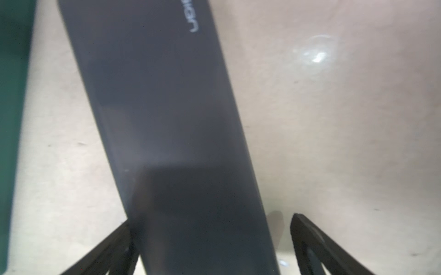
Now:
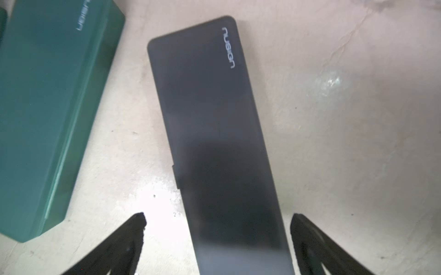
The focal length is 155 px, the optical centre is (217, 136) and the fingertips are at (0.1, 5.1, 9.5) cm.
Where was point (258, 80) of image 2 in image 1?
[242, 49]
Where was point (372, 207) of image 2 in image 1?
[400, 197]
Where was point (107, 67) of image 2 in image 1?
[24, 55]
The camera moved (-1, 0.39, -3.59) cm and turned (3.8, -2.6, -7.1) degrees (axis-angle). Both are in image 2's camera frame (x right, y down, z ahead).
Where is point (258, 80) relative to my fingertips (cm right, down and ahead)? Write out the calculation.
In image 1: (242, 49)
Lens distortion: small
Corrected for the turn = (242, 49) rotated by (-3.8, 2.6, 7.1) degrees = (258, 65)
Disparity in y = 65 - 80 = -15 px
Pixels from centre = 65 - 136 = -71 px
Depth = (focal length * move down - pixels from centre * move ahead) / disparity = (155 * 0.39 - (-71) * (-3.59)) / (-15) = (60.45 - 254.89) / (-15) = -194.44 / (-15) = 13.0 cm
Right of the camera: about 3.4 cm
Down from the camera: about -4.4 cm
Offset = (right, down, depth) - fingertips = (3.4, -4.4, 13.0) - (0.1, 5.1, 9.5) = (3.3, -9.5, 3.5) cm
Is that point where the fingertips would close? no
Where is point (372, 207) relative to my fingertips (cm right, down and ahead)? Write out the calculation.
In image 1: (400, 197)
Lens distortion: small
Corrected for the turn = (400, 197) rotated by (-3.8, 2.6, 7.1) degrees = (414, 238)
Disparity in x = 414 - 372 = 42 px
Pixels from centre = 414 - 217 = 197 px
Depth = (focal length * move right - pixels from centre * move ahead) / disparity = (155 * (-1) - 197 * (-3.59)) / 42 = (-155 - (-707.23)) / 42 = 552.23 / 42 = 13.1 cm
Right of the camera: about 13.2 cm
Down from the camera: about 5.6 cm
Offset = (right, down, depth) - fingertips = (13.2, 5.6, 13.1) - (0.1, 5.1, 9.5) = (13.1, 0.5, 3.6) cm
Is that point where the fingertips would close? no
